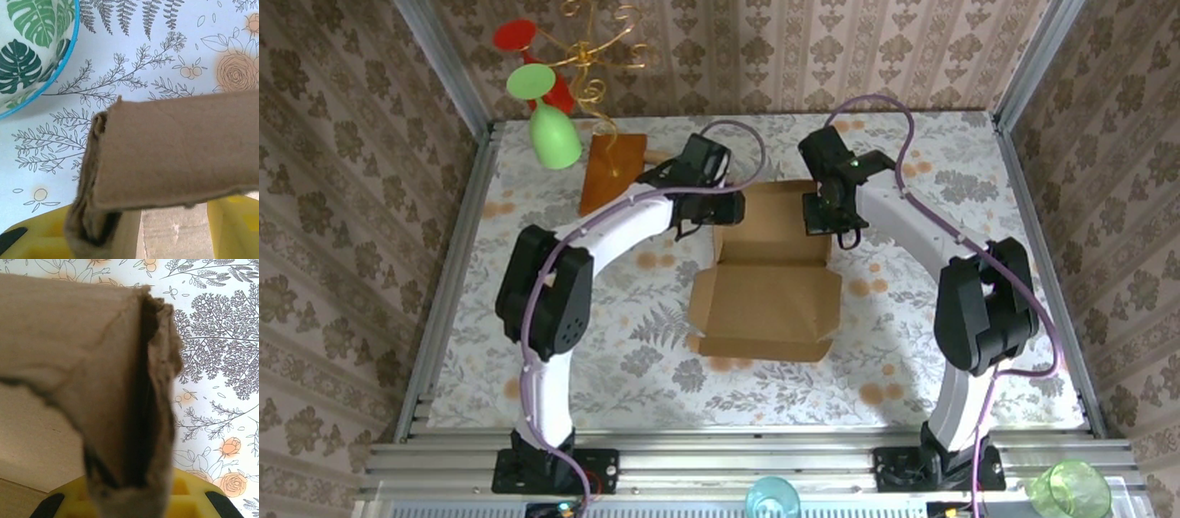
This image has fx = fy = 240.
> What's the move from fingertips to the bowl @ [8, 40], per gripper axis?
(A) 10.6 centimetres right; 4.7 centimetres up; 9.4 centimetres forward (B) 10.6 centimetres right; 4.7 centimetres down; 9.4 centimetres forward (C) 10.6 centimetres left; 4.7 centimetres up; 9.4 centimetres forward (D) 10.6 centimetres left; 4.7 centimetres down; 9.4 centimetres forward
C
